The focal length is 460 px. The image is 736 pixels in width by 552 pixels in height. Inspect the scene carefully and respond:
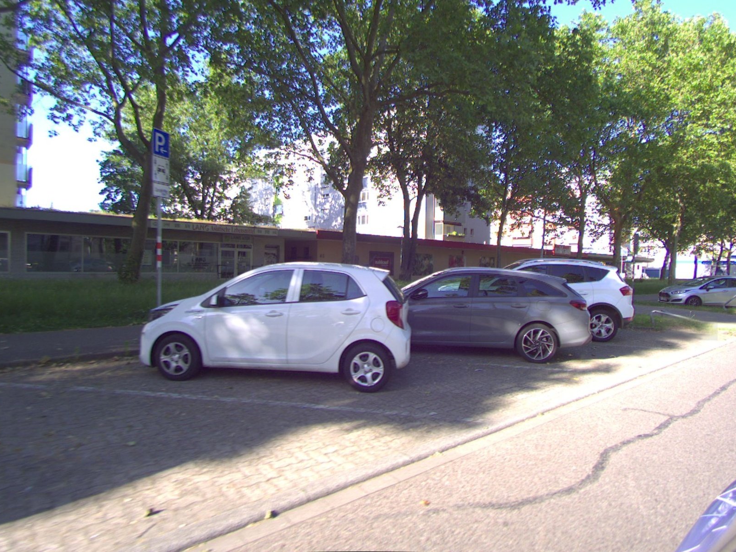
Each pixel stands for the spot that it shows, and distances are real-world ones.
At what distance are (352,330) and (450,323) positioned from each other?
2663mm

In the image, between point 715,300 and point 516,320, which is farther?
point 715,300

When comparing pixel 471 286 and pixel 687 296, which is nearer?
pixel 471 286

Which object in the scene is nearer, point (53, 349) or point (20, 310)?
point (53, 349)

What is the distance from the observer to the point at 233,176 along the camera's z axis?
45.3 metres

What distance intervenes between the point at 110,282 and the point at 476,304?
1289 cm

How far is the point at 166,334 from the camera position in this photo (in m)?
5.88

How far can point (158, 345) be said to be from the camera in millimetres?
5716

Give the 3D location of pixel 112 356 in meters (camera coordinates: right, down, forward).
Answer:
(-3.75, 1.13, 6.68)

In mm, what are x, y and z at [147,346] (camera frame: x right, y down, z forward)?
(-2748, 843, 5696)

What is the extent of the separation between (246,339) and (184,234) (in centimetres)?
2467

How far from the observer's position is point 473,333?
759cm

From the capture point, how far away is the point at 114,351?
22.1 ft

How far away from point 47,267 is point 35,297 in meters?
14.7

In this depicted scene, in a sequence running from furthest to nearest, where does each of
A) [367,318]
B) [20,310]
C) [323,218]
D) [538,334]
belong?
[323,218] > [20,310] > [538,334] > [367,318]

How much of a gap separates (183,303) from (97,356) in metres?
1.94

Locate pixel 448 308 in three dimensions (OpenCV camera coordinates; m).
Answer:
(1.33, 0.53, 7.60)

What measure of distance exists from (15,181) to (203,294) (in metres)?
32.1

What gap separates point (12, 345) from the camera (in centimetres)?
673

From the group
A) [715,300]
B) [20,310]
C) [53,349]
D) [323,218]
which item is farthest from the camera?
[323,218]

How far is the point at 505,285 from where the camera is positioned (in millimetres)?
8734

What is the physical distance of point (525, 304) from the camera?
294 inches

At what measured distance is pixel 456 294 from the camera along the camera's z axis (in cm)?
888
